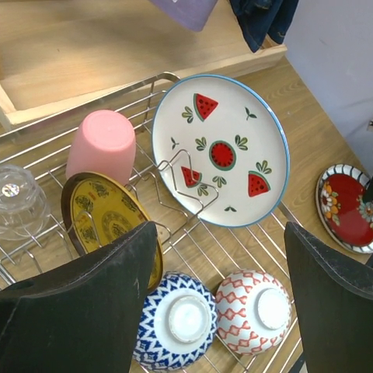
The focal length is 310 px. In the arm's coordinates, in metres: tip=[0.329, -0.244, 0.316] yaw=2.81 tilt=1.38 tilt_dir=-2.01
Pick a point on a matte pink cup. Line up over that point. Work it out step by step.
Matte pink cup: at (101, 148)
Where the gripper would land: (116, 299)
Error right in the image ≈ -0.058 m
Error up in the image ≈ 0.127 m
Image right, in the arm's axes = (cos(yaw), sin(yaw)) = (cos(2.81), sin(2.81)) = (-0.946, 0.326)
Image up, in the arm's axes = (-sin(yaw), cos(yaw)) = (-0.326, -0.946)
Move = error right × image right + error up × image up = -0.058 × (-0.946, 0.326) + 0.127 × (-0.326, -0.946) = (0.013, -0.139) m
Target = tip + move = (0.329, -0.244) + (0.013, -0.139) = (0.342, -0.383) m
Distance to move = √(0.013² + (-0.139)²) = 0.140 m
Lined up to begin with (within 0.02 m)? 0.140 ≥ 0.02, so no
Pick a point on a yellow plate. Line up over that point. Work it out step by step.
Yellow plate: at (107, 214)
Where the gripper would land: (116, 299)
Error right in the image ≈ -0.036 m
Error up in the image ≈ 0.079 m
Image right, in the arm's axes = (cos(yaw), sin(yaw)) = (cos(2.81), sin(2.81)) = (-0.946, 0.326)
Image up, in the arm's axes = (-sin(yaw), cos(yaw)) = (-0.326, -0.946)
Move = error right × image right + error up × image up = -0.036 × (-0.946, 0.326) + 0.079 × (-0.326, -0.946) = (0.008, -0.086) m
Target = tip + move = (0.329, -0.244) + (0.008, -0.086) = (0.337, -0.330) m
Distance to move = √(0.008² + (-0.086)²) = 0.086 m
Lined up to begin with (within 0.02 m)? 0.086 ≥ 0.02, so no
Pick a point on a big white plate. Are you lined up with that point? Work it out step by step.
Big white plate: at (221, 152)
Where the gripper would land: (116, 299)
Error right in the image ≈ 0.084 m
Error up in the image ≈ 0.177 m
Image right, in the arm's axes = (cos(yaw), sin(yaw)) = (cos(2.81), sin(2.81)) = (-0.946, 0.326)
Image up, in the arm's axes = (-sin(yaw), cos(yaw)) = (-0.326, -0.946)
Move = error right × image right + error up × image up = 0.084 × (-0.946, 0.326) + 0.177 × (-0.326, -0.946) = (-0.137, -0.140) m
Target = tip + move = (0.329, -0.244) + (-0.137, -0.140) = (0.192, -0.384) m
Distance to move = √((-0.137)² + (-0.140)²) = 0.196 m
Lined up (within 0.02 m)? 0.196 ≥ 0.02, so no
